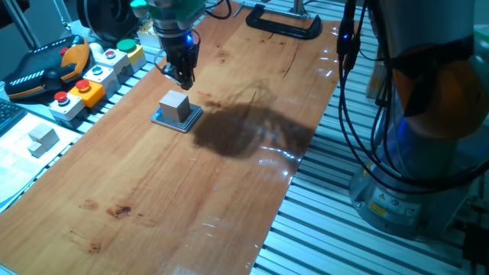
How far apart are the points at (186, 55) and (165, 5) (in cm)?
16.2
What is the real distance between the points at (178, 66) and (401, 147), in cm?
52.5
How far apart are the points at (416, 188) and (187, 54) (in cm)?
58.0
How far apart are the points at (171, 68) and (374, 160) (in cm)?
50.0
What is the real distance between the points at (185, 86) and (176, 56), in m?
0.102
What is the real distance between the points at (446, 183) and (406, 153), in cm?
9.5
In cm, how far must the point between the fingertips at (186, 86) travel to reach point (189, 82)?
1.3
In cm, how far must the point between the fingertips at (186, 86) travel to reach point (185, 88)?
1.8
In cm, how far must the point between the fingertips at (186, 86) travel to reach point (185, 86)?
2.0
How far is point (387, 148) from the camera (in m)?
0.691
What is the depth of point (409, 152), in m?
0.665
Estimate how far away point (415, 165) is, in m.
0.658
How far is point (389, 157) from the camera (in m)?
0.684
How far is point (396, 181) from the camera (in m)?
0.684
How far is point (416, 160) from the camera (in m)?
0.658
